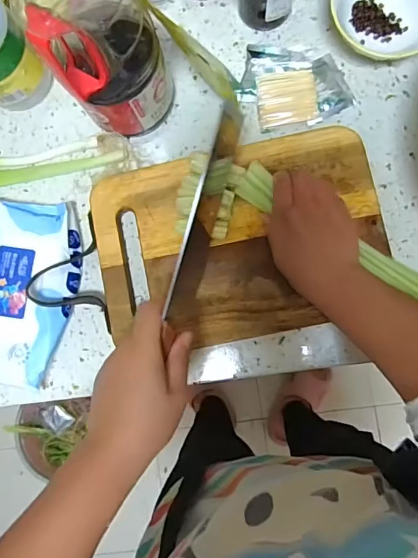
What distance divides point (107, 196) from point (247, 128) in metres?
0.18

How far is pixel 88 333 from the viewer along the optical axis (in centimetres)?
50.2

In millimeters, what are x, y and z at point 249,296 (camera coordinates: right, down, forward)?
(42, 17, 464)

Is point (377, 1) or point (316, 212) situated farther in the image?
point (377, 1)

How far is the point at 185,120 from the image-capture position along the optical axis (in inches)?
19.73

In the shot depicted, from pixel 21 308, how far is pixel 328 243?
1.057 feet

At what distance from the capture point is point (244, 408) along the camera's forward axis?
125.5cm

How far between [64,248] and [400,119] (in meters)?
0.40

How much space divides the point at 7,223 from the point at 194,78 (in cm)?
26.7

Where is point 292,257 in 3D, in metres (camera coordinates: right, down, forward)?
(0.077, -0.021, 0.412)

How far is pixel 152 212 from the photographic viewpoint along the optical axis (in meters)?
0.48

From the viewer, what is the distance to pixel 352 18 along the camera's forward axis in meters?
0.47

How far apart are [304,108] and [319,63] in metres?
0.06

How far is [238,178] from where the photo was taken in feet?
1.52

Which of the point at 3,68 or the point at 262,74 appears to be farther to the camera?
the point at 262,74

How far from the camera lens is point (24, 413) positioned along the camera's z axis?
1024 mm

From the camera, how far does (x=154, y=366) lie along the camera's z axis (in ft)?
1.11

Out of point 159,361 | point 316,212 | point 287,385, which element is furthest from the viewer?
point 287,385

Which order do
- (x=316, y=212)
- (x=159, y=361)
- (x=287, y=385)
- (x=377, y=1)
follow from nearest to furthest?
(x=159, y=361), (x=316, y=212), (x=377, y=1), (x=287, y=385)

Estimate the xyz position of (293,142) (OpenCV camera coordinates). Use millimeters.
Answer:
(92, -148, 475)

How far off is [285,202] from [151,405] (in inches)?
8.73

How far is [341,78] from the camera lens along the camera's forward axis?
48.9 centimetres

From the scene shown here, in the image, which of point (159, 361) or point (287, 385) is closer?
point (159, 361)
